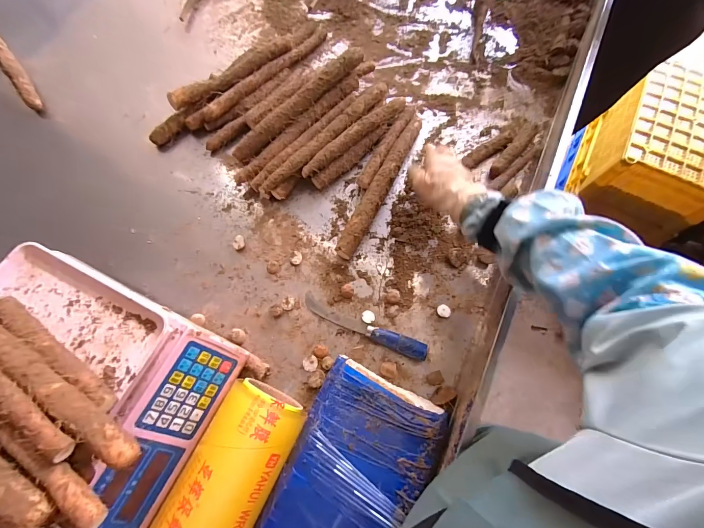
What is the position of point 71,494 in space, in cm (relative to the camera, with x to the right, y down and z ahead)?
(-23.9, 19.6, 27.2)

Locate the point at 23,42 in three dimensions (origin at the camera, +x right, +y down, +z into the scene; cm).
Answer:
(-82.2, -55.5, 80.0)

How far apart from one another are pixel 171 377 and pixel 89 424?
0.363 ft

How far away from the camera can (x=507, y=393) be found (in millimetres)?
1169

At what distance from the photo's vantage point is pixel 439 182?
44.5cm

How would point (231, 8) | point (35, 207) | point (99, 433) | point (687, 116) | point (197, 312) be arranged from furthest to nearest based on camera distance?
1. point (687, 116)
2. point (35, 207)
3. point (231, 8)
4. point (197, 312)
5. point (99, 433)

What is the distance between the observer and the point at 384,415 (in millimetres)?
409

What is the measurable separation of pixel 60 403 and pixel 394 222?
48.2cm

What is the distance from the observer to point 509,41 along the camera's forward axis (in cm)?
73.0

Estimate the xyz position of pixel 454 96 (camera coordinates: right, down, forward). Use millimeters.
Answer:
(216, -352, 672)

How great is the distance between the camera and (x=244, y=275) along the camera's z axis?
0.532 metres

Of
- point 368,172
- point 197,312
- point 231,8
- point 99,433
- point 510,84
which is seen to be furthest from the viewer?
point 231,8

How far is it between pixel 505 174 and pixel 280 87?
1.542 ft

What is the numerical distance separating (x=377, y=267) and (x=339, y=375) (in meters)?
0.187

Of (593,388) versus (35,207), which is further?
(35,207)

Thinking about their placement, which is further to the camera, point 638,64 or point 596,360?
point 638,64

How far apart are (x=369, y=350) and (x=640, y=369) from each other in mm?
340

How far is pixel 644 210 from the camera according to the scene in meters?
1.239

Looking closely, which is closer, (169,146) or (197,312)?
(197,312)

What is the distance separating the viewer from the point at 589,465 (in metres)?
0.169

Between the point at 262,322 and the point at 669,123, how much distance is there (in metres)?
1.635

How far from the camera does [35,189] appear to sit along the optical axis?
3.306 feet

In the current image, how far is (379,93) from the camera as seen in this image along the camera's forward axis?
618mm
